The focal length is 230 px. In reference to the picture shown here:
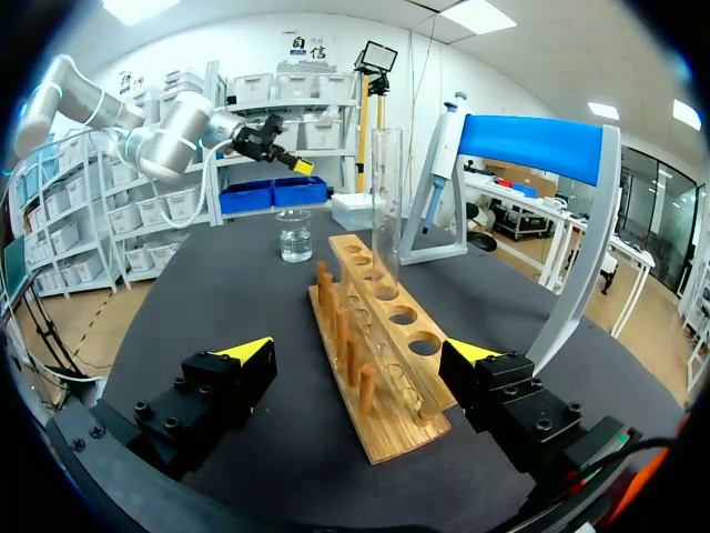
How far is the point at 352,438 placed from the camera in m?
0.147

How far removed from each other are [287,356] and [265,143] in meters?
0.426

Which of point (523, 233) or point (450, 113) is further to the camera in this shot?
point (523, 233)

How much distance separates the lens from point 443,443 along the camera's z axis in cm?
13.6

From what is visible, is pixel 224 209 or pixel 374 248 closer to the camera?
pixel 374 248

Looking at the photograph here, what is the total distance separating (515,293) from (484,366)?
337 mm

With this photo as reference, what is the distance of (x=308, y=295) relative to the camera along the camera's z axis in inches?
12.86

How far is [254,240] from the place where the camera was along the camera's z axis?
512 millimetres

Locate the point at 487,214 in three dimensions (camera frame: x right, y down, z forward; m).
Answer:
(1.671, -0.581, 2.709)

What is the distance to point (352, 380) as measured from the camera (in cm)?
17.7

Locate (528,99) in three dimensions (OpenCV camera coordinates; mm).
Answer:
(3097, -2932, 2672)

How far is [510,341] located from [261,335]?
30.4 cm

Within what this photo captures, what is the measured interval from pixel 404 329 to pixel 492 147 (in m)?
0.257

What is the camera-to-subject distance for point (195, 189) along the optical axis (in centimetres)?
147.4

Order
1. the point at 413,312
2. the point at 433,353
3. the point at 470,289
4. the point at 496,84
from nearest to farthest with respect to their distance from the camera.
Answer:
1. the point at 413,312
2. the point at 433,353
3. the point at 470,289
4. the point at 496,84

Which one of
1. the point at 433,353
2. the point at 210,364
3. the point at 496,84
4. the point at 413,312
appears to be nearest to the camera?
the point at 210,364

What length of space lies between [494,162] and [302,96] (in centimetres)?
263.7

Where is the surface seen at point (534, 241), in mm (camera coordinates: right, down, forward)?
(2576, -262, 2758)

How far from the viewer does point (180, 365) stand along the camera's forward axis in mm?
184

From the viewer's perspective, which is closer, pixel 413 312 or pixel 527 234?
pixel 413 312

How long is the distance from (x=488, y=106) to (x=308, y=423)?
3883 mm

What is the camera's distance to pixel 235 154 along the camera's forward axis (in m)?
1.421

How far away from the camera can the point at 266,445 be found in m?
0.132
